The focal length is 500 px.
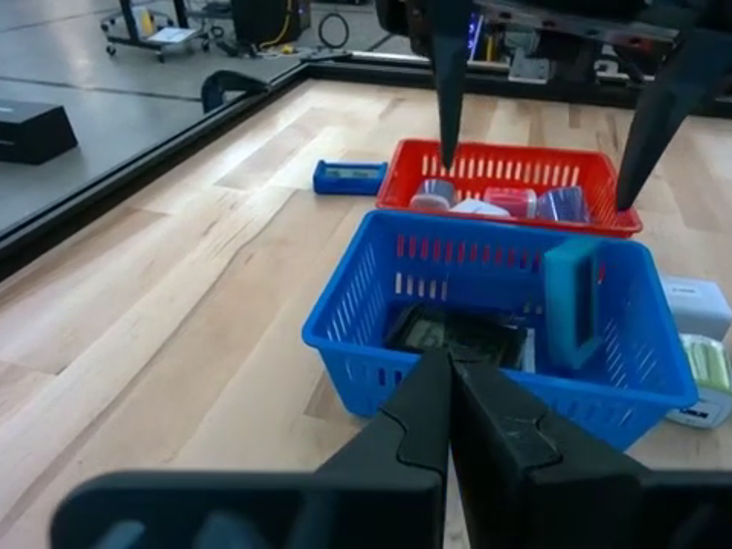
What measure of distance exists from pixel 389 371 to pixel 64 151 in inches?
114.37

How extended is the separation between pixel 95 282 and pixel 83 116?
3.142 m

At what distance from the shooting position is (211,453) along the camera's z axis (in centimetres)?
22.6

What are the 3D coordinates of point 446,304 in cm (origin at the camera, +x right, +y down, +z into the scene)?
(4.9, 1.8, 29.8)

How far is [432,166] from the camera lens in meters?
0.377

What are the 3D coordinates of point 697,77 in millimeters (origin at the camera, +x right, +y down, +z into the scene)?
(137, -82, 194)

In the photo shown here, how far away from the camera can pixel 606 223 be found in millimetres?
304

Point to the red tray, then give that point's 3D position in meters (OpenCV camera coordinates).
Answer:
(522, 160), at (0.116, -0.084, 0.359)

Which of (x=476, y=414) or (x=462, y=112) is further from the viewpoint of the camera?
(x=462, y=112)

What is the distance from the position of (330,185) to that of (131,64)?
13.369 feet

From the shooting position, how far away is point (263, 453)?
0.737 ft

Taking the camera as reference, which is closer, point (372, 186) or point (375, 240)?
point (375, 240)

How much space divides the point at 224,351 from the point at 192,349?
1.8 cm

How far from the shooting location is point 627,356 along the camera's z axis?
230 mm

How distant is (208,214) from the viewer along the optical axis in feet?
1.313

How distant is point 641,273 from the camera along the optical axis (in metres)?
0.236

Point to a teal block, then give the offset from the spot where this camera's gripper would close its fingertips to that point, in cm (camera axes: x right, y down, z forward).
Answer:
[574, 305], offset (8.5, -0.5, 13.0)

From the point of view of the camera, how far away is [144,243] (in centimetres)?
36.9

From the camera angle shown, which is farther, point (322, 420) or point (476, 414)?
point (322, 420)
